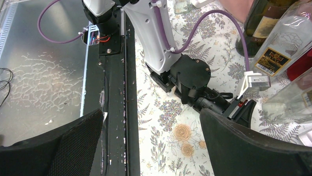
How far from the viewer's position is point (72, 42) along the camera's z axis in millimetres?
586

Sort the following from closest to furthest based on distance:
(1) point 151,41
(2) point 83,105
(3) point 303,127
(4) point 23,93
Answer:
1. (1) point 151,41
2. (3) point 303,127
3. (2) point 83,105
4. (4) point 23,93

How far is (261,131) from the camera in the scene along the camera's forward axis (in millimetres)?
393

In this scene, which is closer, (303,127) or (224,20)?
(303,127)

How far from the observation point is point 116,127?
0.443 m

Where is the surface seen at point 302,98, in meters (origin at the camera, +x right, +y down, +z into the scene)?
(0.258, 0.019, 0.302)

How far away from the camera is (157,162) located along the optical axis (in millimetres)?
396

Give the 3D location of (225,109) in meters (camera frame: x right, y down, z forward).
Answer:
(0.133, 0.041, 0.330)

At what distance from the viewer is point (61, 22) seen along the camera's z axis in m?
0.637

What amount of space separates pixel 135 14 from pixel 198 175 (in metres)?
0.348

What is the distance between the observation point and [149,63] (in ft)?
1.138

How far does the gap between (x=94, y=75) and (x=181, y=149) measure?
329 mm

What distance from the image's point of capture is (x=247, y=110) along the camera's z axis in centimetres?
31.6

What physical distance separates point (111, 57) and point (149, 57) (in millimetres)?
246

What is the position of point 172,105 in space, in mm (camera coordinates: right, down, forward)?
(43, 46, 448)

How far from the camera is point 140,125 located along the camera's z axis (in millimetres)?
438

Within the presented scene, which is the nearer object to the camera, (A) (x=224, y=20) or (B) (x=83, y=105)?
(B) (x=83, y=105)

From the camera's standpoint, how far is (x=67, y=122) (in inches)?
18.37

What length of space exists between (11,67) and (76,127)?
2.203 feet

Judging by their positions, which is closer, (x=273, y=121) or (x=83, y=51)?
(x=273, y=121)

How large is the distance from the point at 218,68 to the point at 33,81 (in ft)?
1.877

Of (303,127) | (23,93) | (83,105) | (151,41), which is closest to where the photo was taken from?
(151,41)

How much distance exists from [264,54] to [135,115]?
32.3cm
